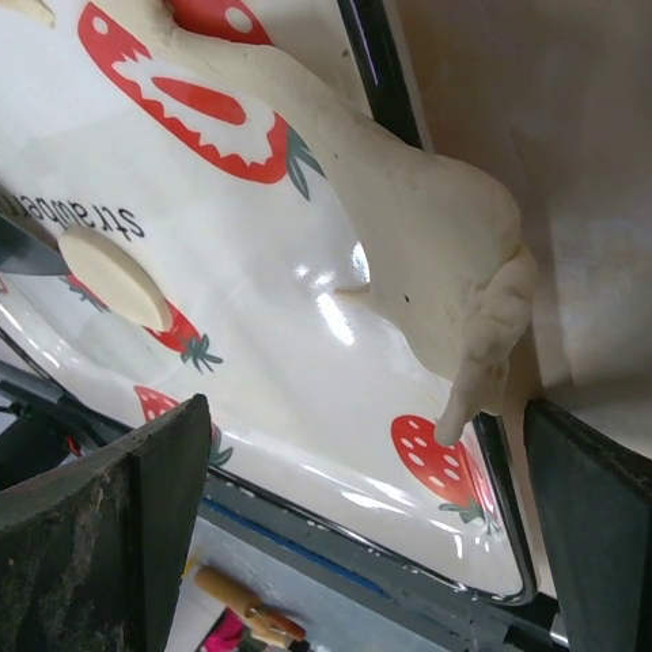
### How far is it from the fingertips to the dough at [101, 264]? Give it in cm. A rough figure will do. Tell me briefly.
About 13cm from the dough at [101, 264].

